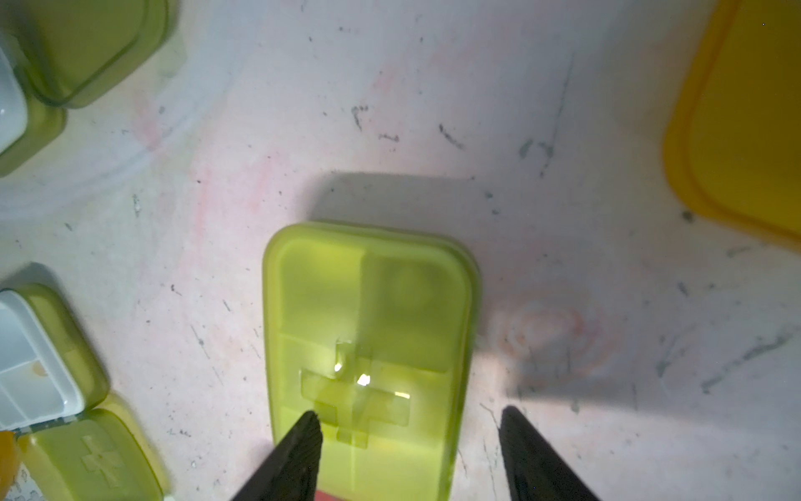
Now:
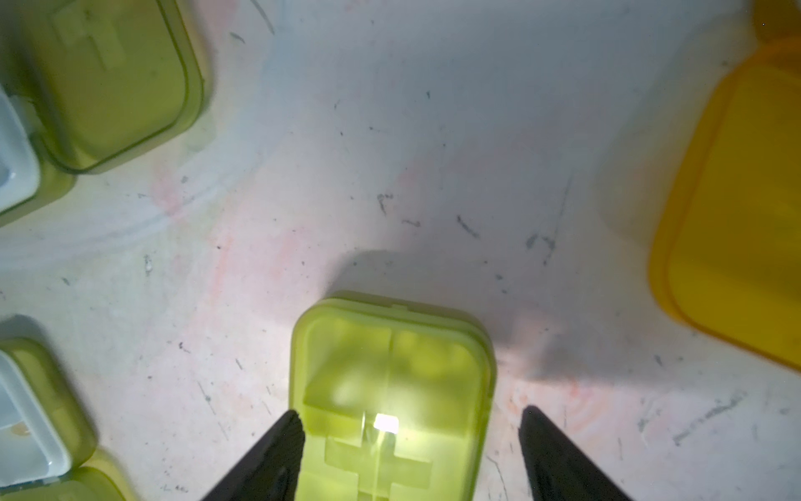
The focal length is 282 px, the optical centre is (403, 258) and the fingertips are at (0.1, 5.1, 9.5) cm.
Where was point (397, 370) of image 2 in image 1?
[371, 297]
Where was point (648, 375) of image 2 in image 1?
[670, 307]
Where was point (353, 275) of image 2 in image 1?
[331, 203]
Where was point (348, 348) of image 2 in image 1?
[321, 272]
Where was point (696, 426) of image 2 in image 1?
[731, 369]
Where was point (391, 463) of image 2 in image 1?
[367, 397]
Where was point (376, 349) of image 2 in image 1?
[349, 271]
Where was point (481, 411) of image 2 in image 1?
[464, 340]
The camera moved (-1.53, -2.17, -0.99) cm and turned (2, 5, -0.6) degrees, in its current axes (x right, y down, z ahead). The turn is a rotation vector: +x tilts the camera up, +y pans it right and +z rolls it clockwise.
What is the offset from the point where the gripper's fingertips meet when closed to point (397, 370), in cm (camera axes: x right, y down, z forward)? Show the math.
Match in image 1: (371, 297)
Lens distortion: small, but non-square pixels can throw off triangulation
Depth by eye ≈ 9.6 cm
Right of the camera ≈ -0.2 cm
Down from the camera ≈ 3.5 cm
Offset = (right, down, depth) - fingertips = (-0.2, 3.5, 9.6) - (0.1, 5.1, 9.5) = (-0.3, -1.6, 0.1) cm
Between the fingers? maybe
